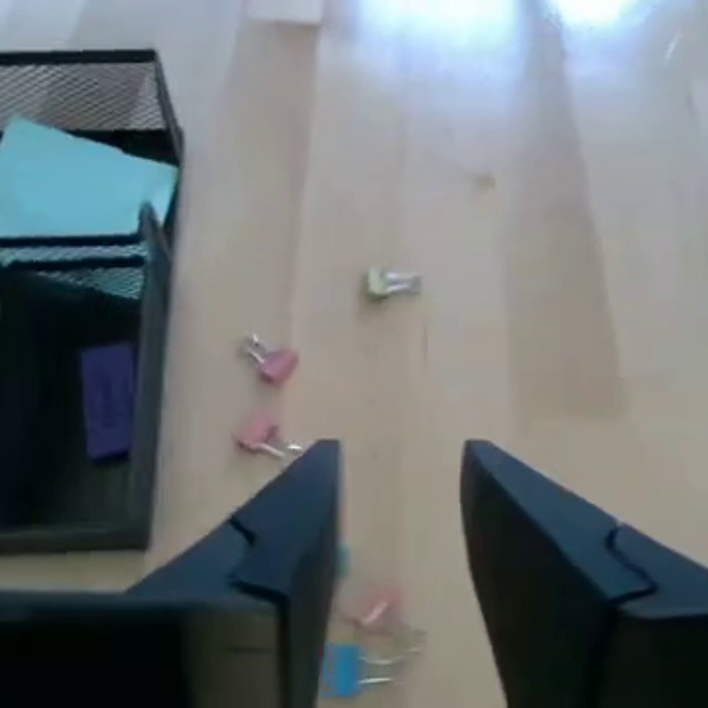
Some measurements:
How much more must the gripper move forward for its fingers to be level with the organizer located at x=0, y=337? About 129 millimeters
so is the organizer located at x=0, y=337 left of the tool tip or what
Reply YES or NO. YES
